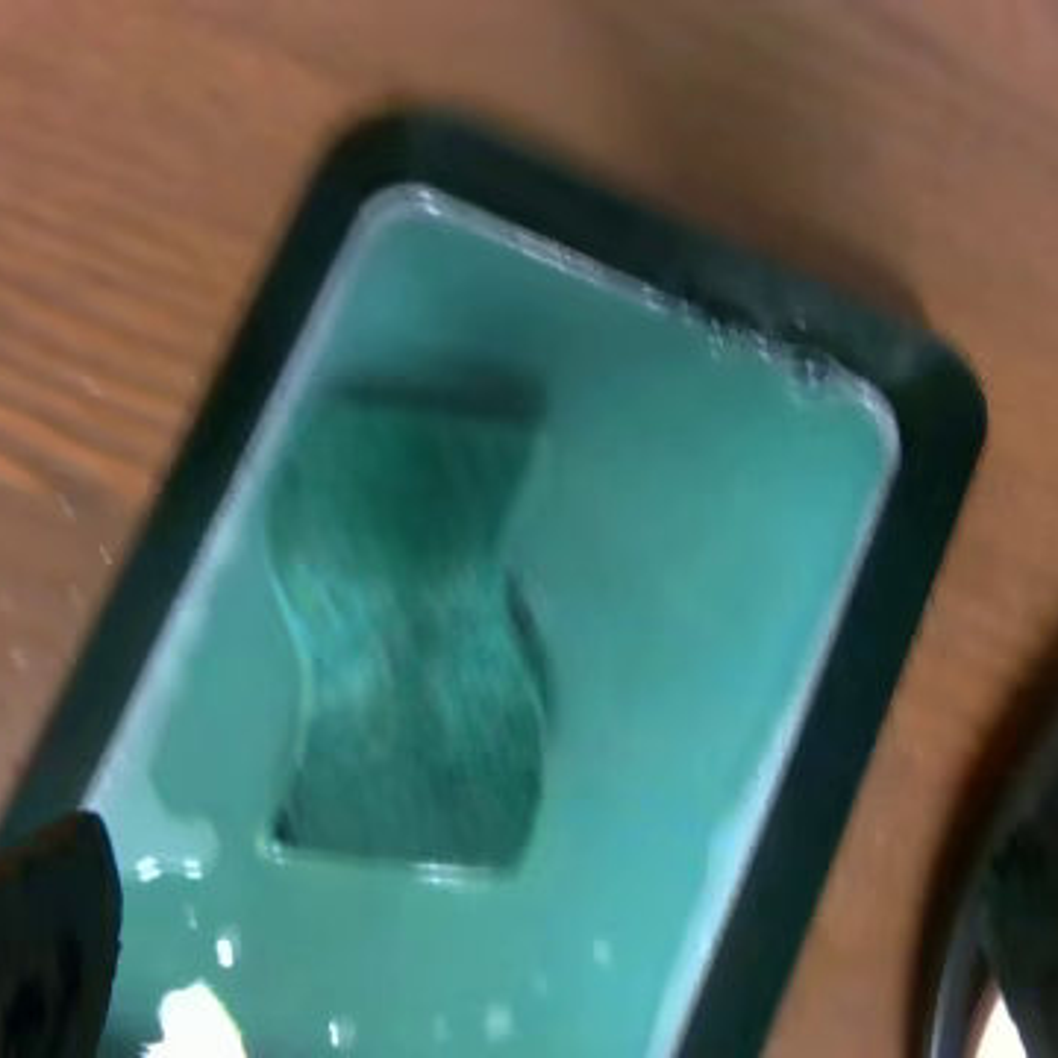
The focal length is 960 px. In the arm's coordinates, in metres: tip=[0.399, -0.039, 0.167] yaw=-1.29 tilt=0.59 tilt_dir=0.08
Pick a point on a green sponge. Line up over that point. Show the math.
Green sponge: pixel (415, 636)
Where the gripper would land: (469, 727)
Offset right in the picture ≈ -0.015 m
Offset up in the picture ≈ 0.024 m
Picture right, in the arm's axes = (cos(yaw), sin(yaw)) = (cos(-1.29), sin(-1.29)) = (0.277, -0.961)
Picture up, in the arm's axes = (-sin(yaw), cos(yaw)) = (0.961, 0.277)
Move = offset right × picture right + offset up × picture up = -0.015 × (0.277, -0.961) + 0.024 × (0.961, 0.277) = (0.019, 0.021) m
Goal = tip + move = (0.399, -0.039) + (0.019, 0.021) = (0.418, -0.018) m
Length of the move = √(0.019² + 0.021²) = 0.028 m
Lined up before the move (within 0.02 m)? 0.028 ≥ 0.02, so no
